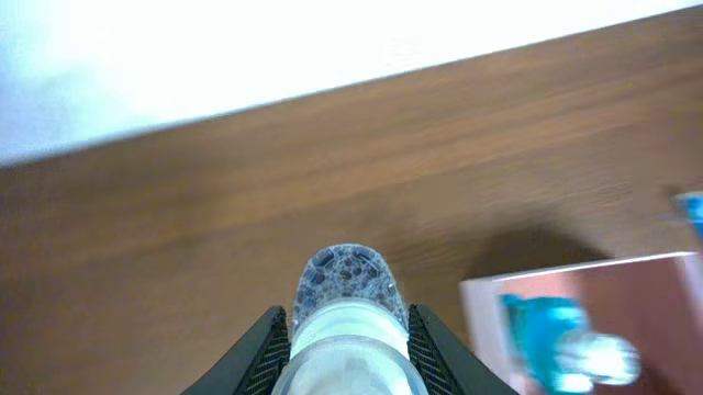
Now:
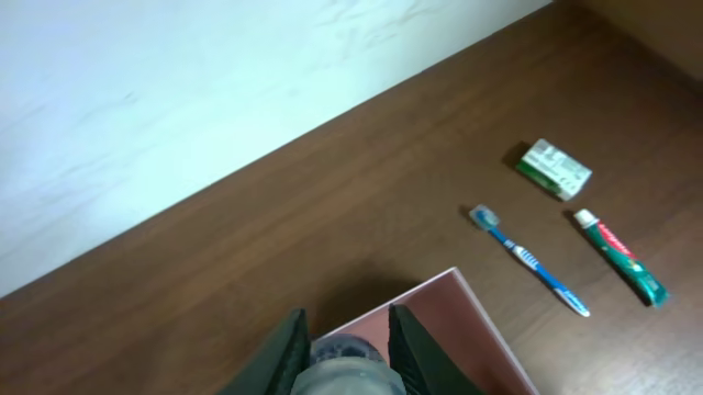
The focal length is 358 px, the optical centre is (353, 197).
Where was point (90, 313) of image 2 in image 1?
[255, 165]
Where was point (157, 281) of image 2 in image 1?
[325, 156]
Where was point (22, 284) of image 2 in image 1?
[194, 115]
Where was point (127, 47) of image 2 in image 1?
out of view
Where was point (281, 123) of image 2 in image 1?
[504, 25]
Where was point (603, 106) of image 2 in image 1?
out of view
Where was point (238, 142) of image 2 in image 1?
[454, 31]
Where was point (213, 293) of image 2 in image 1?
[381, 187]
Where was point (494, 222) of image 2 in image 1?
out of view
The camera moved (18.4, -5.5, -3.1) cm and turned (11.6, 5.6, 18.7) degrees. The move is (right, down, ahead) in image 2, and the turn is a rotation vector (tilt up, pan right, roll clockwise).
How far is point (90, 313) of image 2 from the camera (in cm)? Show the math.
Match in image 1: (255, 165)
Lens distortion: small
Without the rotation = (255, 165) rotated by (-11.6, -5.6, -18.7) degrees = (222, 277)
Parallax in x = 222 - 90 = 132 px
Pixels from centre = 222 - 353 = -131 px
Depth = (focal length · move right - pixels from centre · move ahead) / parallax = (358 · 18.4 - (-131) · (-3.1)) / 132 = (6587.2 - 406.1) / 132 = 6181.1 / 132 = 46.8 cm
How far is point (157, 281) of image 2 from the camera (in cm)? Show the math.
Match in image 1: (325, 156)
Lens distortion: small
Without the rotation = (325, 156) rotated by (-11.6, -5.6, -18.7) degrees = (290, 245)
Parallax in x = 290 - 157 = 133 px
Pixels from centre = 290 - 353 = -63 px
Depth = (focal length · move right - pixels from centre · move ahead) / parallax = (358 · 18.4 - (-63) · (-3.1)) / 133 = (6587.2 - 195.3) / 133 = 6391.9 / 133 = 48.1 cm
